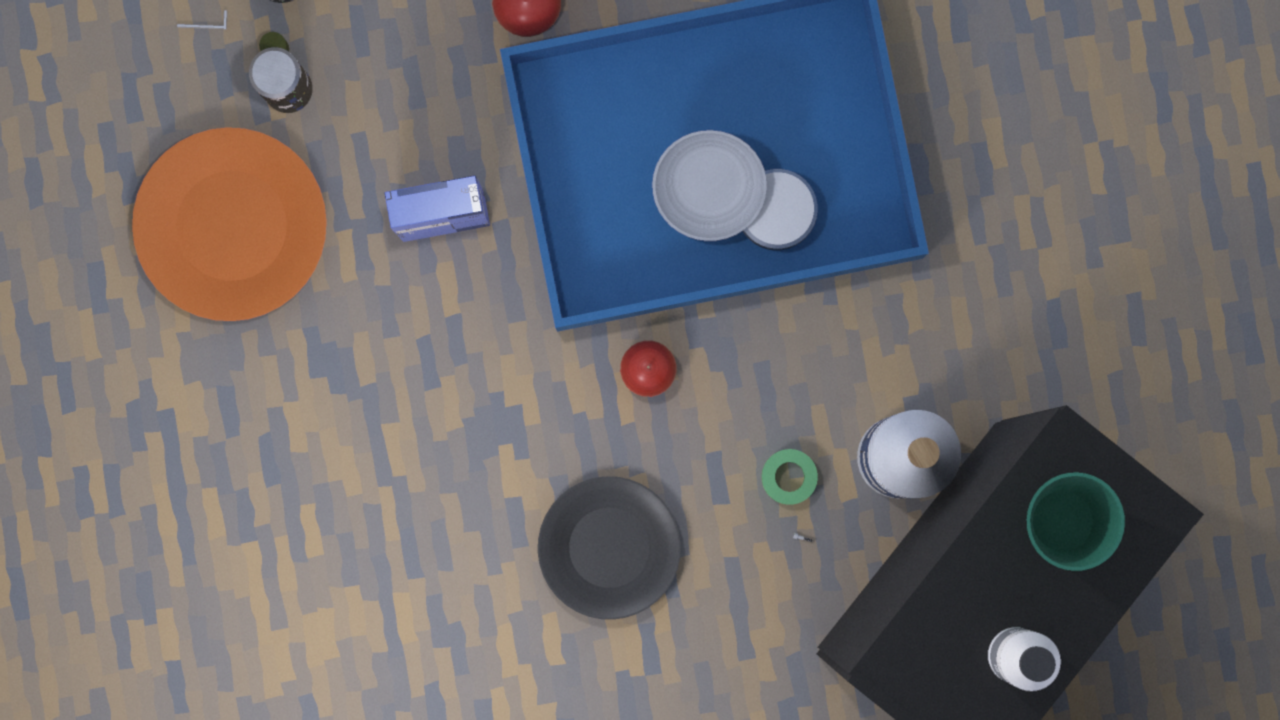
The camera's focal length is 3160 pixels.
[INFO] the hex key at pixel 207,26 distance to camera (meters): 3.40
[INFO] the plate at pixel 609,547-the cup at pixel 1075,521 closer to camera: cup
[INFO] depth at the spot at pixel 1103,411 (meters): 3.38
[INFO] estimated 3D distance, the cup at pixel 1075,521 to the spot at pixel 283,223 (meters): 0.99
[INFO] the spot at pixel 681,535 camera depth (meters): 3.38
